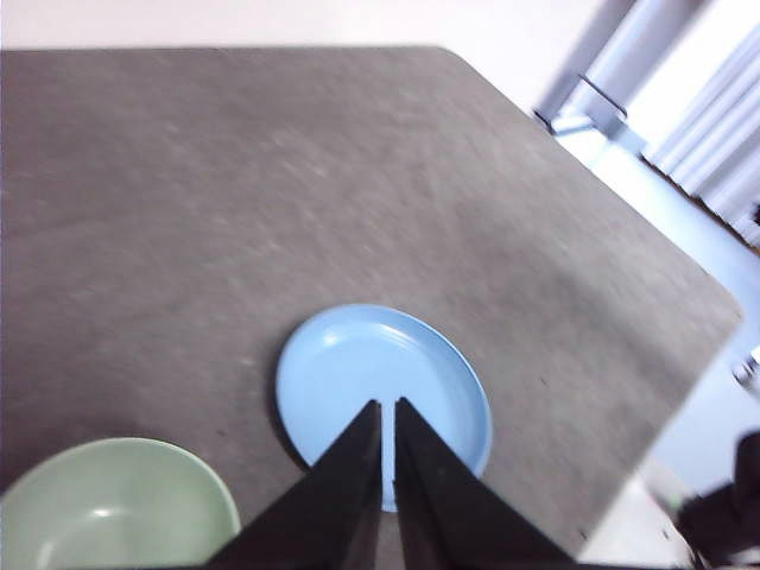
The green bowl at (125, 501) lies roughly thirteen inches from the fingertips.
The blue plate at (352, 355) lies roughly sixteen inches from the fingertips.
